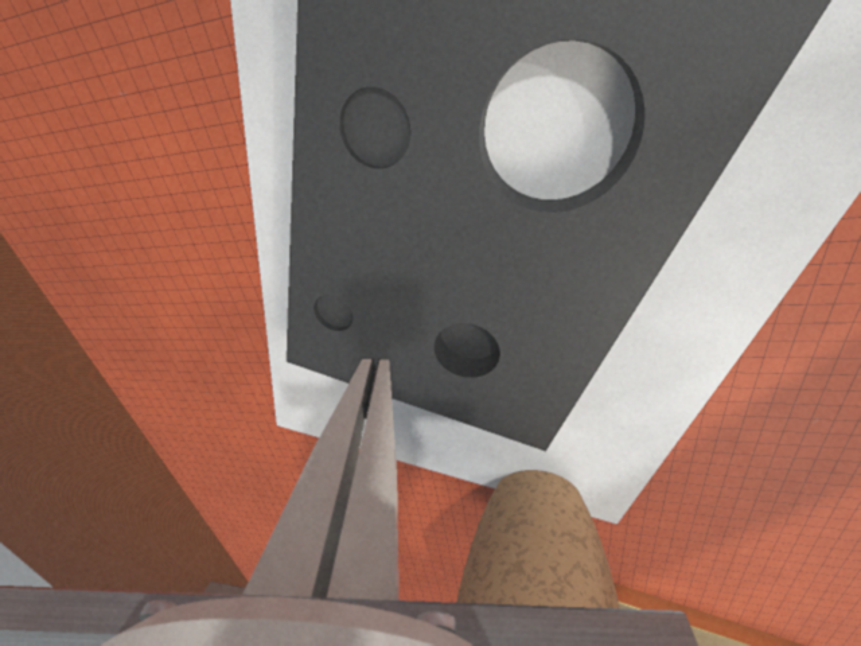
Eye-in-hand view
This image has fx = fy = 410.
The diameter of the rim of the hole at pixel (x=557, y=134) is 2.1in.
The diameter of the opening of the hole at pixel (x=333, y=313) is 0.8in.
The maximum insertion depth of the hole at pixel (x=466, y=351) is 0.6in.
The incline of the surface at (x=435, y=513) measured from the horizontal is 0°.
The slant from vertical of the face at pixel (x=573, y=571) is 5°.
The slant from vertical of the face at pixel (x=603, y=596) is 5°.
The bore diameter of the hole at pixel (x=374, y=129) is 1.1in.
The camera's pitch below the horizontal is 55°.
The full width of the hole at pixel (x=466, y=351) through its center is 1.3in.
